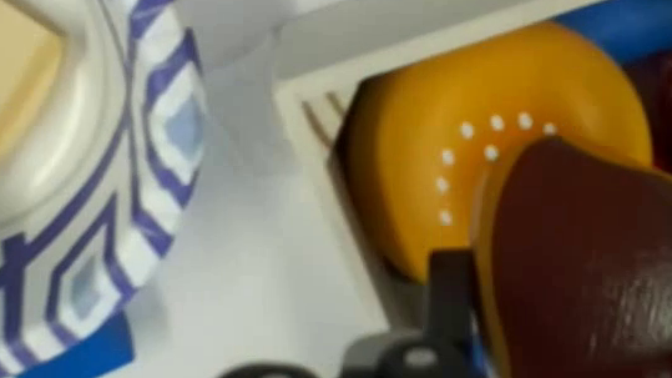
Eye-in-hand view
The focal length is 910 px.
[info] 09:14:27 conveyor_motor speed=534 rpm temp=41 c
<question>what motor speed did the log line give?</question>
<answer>the log gave a motor speed of 534 rpm.</answer>
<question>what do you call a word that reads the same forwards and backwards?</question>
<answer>a palindrome</answer>
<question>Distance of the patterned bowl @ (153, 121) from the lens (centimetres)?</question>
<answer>21.8</answer>
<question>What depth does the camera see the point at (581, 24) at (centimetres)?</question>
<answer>20.5</answer>
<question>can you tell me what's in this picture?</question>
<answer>it's a close-up of a pale wooden box with a rounded, dotted toy-like item in it, next to a patterned dish on a light surface, with black gripper parts at the bottom.</answer>
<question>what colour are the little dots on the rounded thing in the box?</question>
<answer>the dots are white.</answer>
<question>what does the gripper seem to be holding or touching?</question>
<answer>a shiny dark brown thing with a tan edge</answer>
